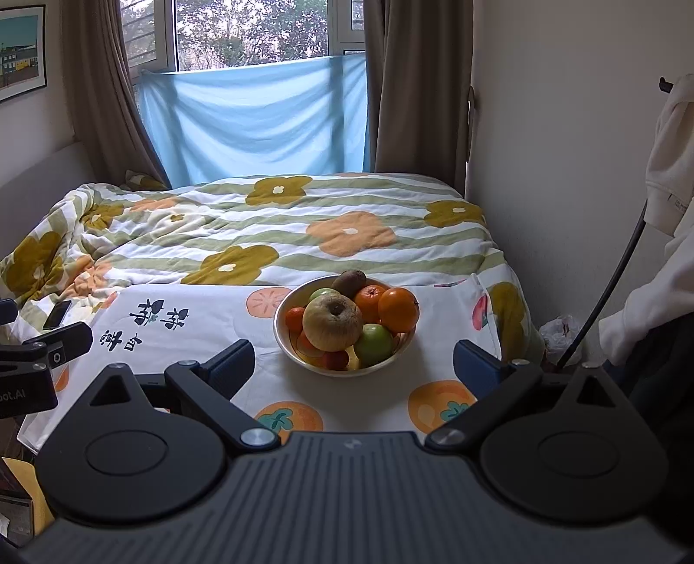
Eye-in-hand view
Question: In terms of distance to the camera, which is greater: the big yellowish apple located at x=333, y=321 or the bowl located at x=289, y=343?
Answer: The bowl.

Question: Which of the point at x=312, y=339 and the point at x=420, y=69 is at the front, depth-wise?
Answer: The point at x=312, y=339.

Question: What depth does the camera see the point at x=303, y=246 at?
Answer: Around 100 cm.

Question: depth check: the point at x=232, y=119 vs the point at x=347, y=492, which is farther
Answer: The point at x=232, y=119.

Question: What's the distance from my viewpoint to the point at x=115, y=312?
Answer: Around 50 cm.

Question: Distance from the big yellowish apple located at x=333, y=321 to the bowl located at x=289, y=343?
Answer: Around 11 cm.

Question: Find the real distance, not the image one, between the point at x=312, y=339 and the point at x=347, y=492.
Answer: Around 34 cm.

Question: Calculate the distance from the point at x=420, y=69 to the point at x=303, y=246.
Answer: Around 103 cm.

